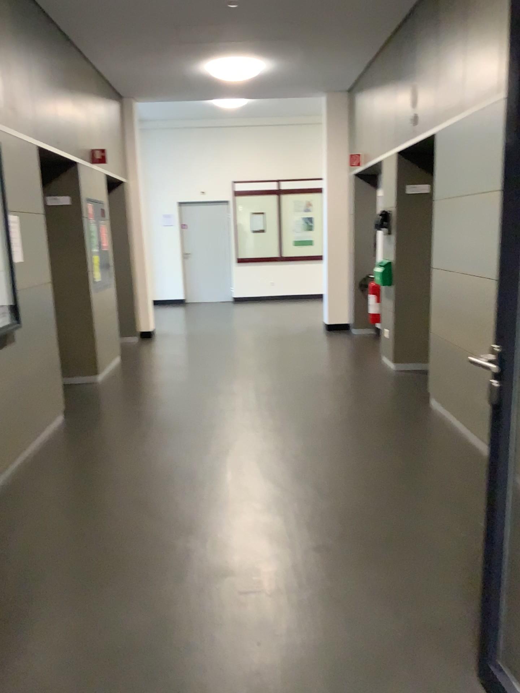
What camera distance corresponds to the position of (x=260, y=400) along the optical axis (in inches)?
192

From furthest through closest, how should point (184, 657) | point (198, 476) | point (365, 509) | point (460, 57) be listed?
point (460, 57) → point (198, 476) → point (365, 509) → point (184, 657)

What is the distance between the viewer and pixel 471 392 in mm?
3809

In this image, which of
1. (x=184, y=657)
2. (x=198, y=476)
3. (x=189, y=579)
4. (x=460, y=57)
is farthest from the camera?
(x=460, y=57)

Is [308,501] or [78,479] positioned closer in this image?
[308,501]

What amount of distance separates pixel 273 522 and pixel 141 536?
64 cm

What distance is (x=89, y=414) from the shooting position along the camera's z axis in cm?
461

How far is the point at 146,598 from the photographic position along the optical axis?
2.29 metres

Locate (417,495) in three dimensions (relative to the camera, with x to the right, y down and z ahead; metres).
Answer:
(0.83, 0.81, 3.09)

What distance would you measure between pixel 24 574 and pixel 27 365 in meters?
1.75

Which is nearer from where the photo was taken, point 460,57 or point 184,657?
point 184,657

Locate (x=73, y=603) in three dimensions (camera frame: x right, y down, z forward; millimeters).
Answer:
(-739, 1020, 2268)

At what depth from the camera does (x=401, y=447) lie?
3775 mm

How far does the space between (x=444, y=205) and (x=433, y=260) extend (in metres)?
0.44

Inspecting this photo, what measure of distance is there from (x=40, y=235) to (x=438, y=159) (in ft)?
9.47

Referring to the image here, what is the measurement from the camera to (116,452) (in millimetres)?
3824

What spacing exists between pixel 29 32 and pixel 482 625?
4329mm

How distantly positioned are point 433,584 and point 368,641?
0.45 m

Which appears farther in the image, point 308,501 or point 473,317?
point 473,317

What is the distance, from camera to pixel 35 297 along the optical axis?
404 centimetres

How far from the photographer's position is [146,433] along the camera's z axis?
164 inches

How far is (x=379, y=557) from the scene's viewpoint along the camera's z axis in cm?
252

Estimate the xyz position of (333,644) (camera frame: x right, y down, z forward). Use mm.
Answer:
(250, 1041, 2002)
